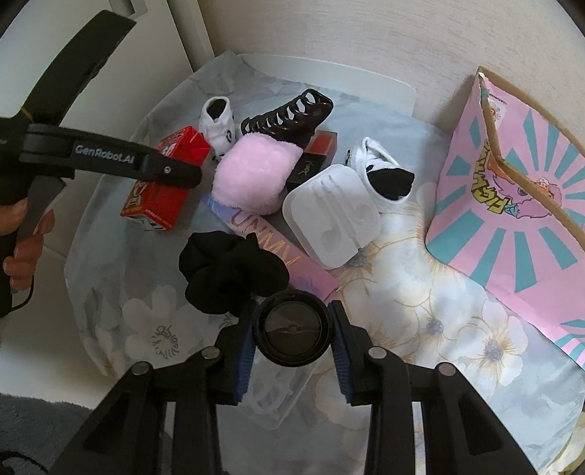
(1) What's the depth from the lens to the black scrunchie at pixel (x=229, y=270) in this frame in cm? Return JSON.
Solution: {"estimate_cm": 13.7}
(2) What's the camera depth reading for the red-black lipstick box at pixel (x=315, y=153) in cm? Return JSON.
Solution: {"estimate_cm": 18.0}
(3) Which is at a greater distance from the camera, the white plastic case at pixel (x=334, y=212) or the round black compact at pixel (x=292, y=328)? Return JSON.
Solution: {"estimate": "white plastic case"}
